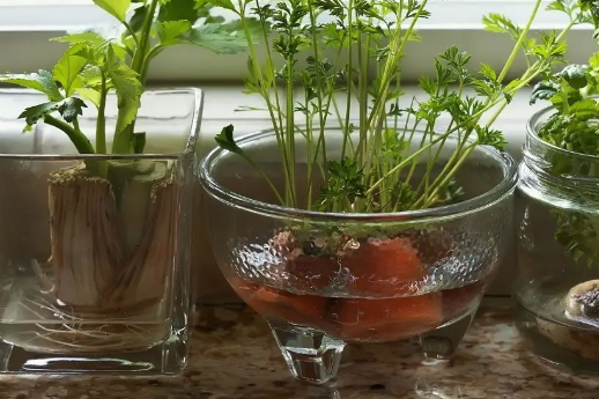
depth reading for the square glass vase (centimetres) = 67.4
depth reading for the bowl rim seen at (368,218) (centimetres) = 63.7
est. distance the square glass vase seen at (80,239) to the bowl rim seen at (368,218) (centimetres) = 11.7
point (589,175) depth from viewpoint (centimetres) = 67.3
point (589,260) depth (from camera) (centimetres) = 68.1
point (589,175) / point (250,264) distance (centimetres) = 13.9
